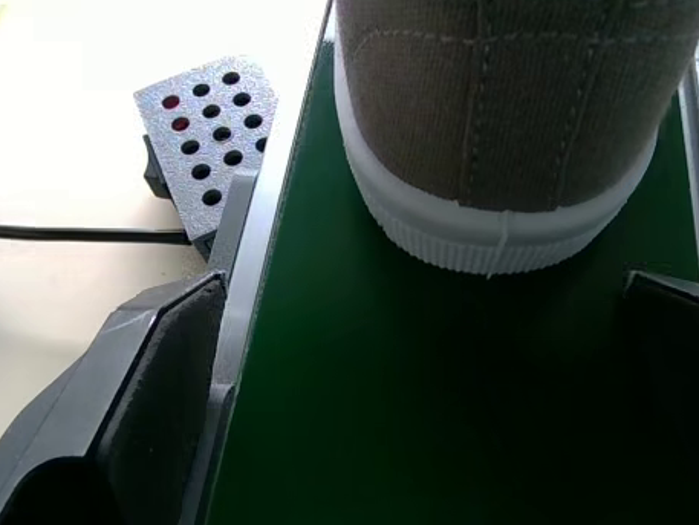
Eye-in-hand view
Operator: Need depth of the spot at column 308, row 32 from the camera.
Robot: about 5.3in
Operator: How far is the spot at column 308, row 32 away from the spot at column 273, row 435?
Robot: about 3.5in
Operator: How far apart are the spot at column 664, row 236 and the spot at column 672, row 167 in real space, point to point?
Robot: about 0.6in
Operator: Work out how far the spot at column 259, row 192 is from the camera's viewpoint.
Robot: about 4.6in
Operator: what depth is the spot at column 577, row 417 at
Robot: about 3.6in
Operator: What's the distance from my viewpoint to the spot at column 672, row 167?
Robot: about 4.4in
